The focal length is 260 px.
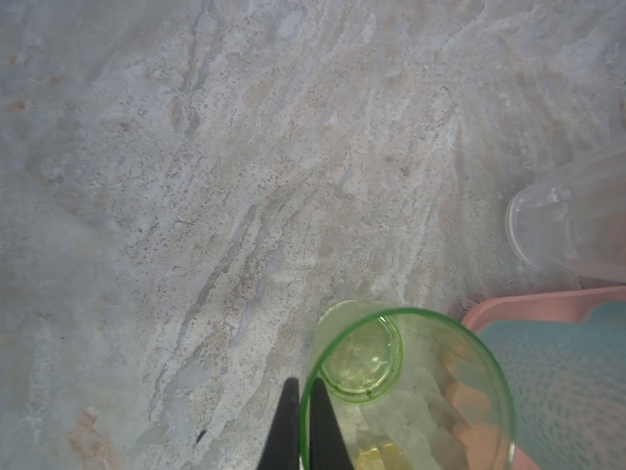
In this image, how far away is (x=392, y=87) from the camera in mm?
188

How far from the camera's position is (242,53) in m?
0.181

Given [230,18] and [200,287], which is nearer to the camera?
[200,287]

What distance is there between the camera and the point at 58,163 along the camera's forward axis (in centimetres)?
16.2

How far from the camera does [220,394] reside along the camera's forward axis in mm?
156

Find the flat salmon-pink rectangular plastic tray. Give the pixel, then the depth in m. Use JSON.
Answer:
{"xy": [540, 302], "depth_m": 0.174}

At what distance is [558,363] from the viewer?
0.110 meters

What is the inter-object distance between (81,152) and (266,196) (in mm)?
118

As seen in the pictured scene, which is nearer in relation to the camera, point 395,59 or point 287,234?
point 287,234

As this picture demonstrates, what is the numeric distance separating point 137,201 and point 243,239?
0.228ft

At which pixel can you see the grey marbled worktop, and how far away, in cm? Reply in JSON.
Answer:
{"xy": [182, 183], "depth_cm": 16.8}

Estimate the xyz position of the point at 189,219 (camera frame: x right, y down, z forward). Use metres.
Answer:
(-0.079, -0.009, 0.166)

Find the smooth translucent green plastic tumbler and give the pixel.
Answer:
(406, 387)

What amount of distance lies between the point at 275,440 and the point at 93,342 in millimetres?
150

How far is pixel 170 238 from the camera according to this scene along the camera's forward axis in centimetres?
16.3

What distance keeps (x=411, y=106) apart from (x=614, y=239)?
128 millimetres

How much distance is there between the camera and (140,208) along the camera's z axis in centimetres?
16.3

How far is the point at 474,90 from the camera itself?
0.194 metres

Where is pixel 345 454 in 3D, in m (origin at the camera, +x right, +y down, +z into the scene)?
(0.007, 0.048, 0.061)

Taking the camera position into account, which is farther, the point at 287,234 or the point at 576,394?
the point at 287,234
